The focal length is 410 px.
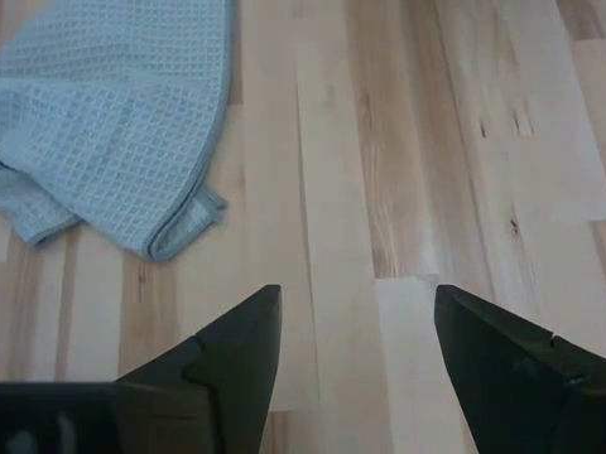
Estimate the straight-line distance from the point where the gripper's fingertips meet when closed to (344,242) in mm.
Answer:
181

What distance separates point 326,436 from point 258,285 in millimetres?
107

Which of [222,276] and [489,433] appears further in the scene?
[222,276]

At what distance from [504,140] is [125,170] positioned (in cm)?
27.9

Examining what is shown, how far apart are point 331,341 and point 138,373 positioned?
8.73 inches

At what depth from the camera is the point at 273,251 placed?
29.2 centimetres

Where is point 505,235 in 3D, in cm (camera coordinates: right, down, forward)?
(14.3, 0.6, 28.0)

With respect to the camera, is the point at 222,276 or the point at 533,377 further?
the point at 222,276

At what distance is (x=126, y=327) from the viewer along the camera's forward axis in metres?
0.286

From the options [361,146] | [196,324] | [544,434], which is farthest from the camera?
[361,146]

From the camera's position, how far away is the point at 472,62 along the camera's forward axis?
0.319 metres

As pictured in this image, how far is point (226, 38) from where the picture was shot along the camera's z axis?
33.6 centimetres

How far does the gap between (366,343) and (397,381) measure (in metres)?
0.030

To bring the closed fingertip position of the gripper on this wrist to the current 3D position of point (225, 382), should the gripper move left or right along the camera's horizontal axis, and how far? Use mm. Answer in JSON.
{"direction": "left", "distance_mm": 27}

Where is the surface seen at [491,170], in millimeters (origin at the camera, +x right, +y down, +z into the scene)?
(139, -41, 294)

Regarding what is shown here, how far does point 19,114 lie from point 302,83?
205 mm

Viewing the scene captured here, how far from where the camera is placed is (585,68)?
310 millimetres

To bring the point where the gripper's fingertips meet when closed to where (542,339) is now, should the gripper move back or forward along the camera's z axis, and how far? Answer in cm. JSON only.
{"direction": "back", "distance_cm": 3.7}

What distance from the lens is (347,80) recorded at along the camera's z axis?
0.324 meters

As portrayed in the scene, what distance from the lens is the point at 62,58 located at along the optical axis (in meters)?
0.338

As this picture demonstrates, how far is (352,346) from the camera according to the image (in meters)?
0.270

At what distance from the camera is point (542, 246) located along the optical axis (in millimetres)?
276

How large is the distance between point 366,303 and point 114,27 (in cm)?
29.8

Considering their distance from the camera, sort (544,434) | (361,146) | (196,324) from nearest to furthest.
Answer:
(544,434) < (196,324) < (361,146)

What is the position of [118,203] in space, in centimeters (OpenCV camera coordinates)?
(-13.1, -1.6, 29.5)

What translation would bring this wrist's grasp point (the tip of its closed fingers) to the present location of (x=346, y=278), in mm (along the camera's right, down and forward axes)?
(15, 16, 174)

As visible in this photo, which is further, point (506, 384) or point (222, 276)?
point (222, 276)
